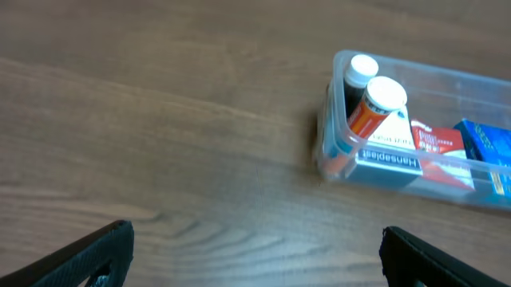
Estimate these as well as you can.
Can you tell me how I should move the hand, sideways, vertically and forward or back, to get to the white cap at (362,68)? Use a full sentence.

The displacement from the fingertips to the white cap at (362,68) in the end-effector frame is 4.3 inches to the right, 1.0 inches up and 7.9 inches forward.

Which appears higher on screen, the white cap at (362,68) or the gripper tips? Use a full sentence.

In the image, the white cap at (362,68) appears higher than the gripper tips.

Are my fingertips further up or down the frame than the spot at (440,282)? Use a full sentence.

The fingertips are further up in the frame.

